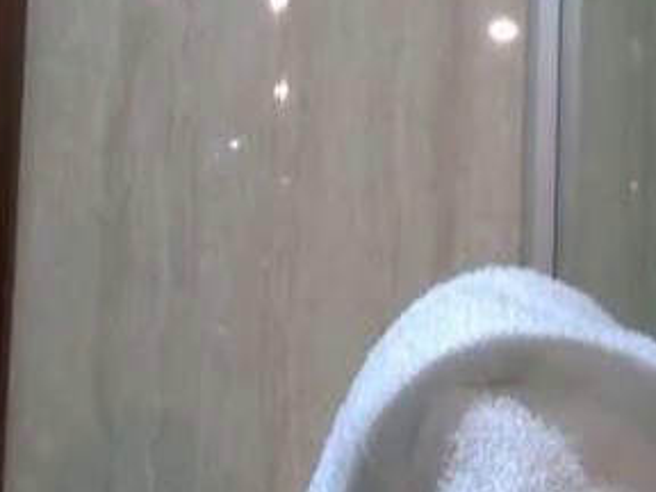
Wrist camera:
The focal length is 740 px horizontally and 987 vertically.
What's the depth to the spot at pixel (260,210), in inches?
The depth is 30.3 inches.
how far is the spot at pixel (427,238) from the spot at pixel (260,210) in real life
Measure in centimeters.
~16.7 centimeters
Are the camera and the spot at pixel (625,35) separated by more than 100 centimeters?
No.
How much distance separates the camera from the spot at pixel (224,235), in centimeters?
Somewhere near 76.6 centimeters.
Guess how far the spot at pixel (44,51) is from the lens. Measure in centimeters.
Somewhere near 79.0 centimeters.
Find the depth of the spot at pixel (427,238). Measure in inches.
30.0 inches, roughly.
